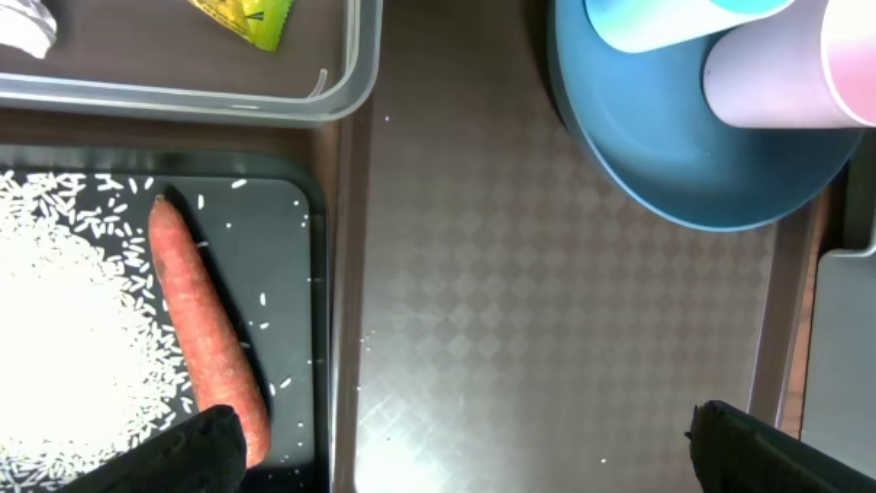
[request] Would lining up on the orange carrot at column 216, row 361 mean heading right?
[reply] Nope
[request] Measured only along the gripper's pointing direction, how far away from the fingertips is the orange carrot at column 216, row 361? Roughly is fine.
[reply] ~0.10 m
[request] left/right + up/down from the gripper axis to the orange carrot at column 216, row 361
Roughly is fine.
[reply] 0.11 m to the left, then 0.06 m down
